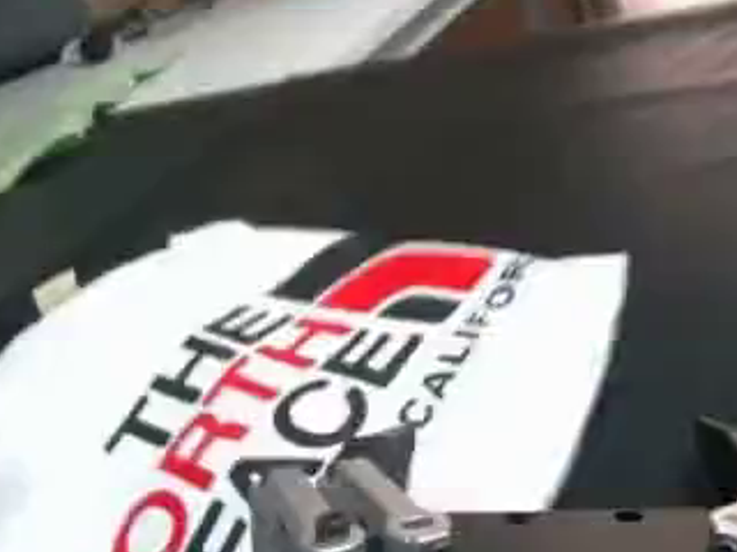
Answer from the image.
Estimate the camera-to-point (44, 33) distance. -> Around 1.493 m
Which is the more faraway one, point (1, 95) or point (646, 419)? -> Point (1, 95)
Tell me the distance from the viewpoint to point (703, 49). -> Around 0.421 m
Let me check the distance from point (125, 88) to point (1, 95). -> Around 0.539 m
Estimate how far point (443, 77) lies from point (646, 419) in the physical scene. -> Around 0.400 m
